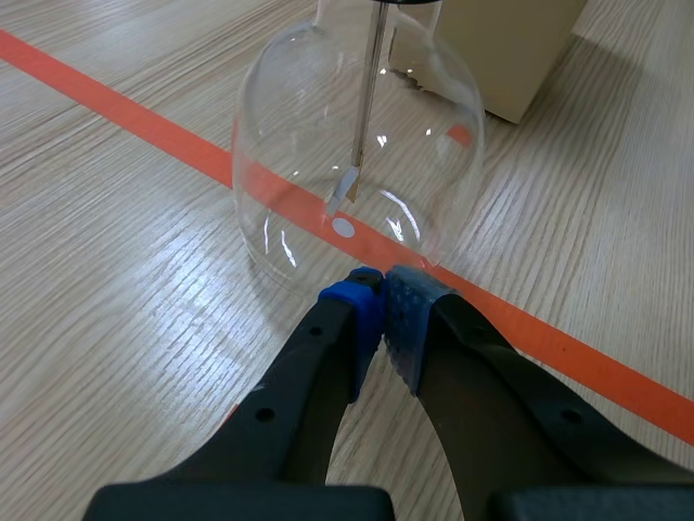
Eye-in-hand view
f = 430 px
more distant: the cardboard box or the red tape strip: The cardboard box.
